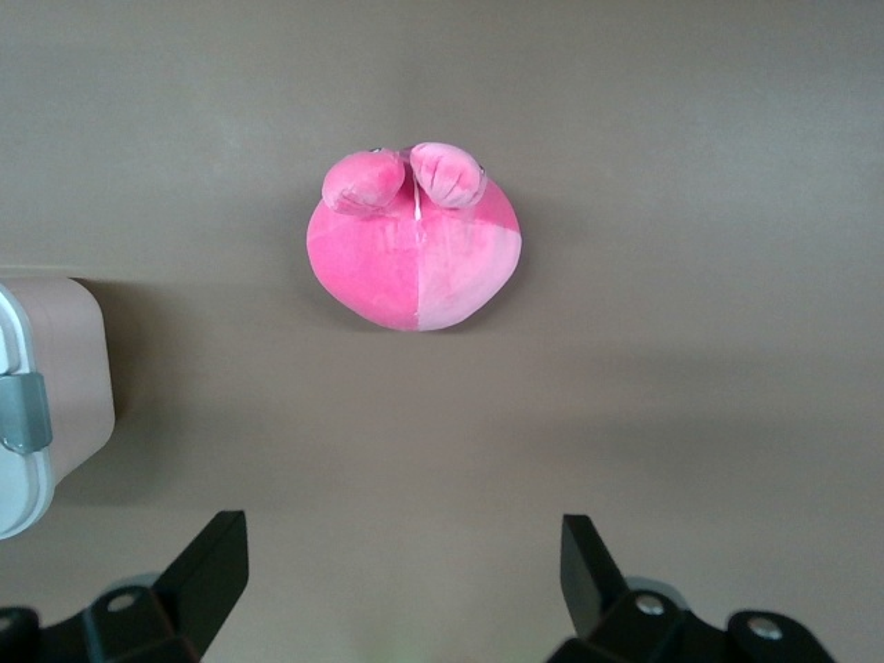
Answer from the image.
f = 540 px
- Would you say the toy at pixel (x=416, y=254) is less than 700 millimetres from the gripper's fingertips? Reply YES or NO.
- YES
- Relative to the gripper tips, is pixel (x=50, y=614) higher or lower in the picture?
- lower
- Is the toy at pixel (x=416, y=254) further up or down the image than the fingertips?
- up
